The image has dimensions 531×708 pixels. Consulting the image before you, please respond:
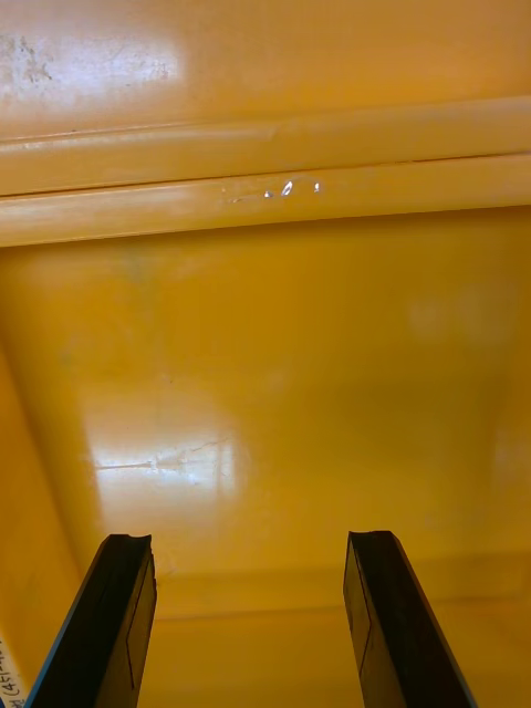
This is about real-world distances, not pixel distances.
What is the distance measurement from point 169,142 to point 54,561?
253 mm

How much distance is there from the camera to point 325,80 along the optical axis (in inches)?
7.02

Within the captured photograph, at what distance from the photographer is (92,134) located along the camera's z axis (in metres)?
0.129

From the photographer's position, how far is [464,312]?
21.6 centimetres

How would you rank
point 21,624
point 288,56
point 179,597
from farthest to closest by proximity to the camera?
1. point 179,597
2. point 21,624
3. point 288,56

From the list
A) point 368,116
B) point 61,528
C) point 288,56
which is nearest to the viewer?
point 368,116

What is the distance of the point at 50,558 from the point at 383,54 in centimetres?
31.3

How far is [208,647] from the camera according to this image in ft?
0.939

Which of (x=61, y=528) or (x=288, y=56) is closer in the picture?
(x=288, y=56)

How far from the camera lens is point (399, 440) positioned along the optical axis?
0.805 ft

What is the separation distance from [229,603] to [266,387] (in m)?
0.169

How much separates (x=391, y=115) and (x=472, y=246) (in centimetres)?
10.3

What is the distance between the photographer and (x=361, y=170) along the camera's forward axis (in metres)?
0.131

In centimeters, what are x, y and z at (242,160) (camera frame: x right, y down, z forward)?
(-0.4, -5.5, 13.0)

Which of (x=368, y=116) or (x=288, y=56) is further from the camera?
(x=288, y=56)

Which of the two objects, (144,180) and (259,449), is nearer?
(144,180)

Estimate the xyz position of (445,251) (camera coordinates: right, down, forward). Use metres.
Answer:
(0.090, -0.043, 0.205)

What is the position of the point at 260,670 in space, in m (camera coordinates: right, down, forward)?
(0.004, 0.207, 0.272)

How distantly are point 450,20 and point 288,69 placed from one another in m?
0.066

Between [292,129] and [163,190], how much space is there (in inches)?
1.68

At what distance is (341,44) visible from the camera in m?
0.174

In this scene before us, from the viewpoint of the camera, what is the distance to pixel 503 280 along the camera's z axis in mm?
210

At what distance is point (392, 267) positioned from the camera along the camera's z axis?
20.8cm
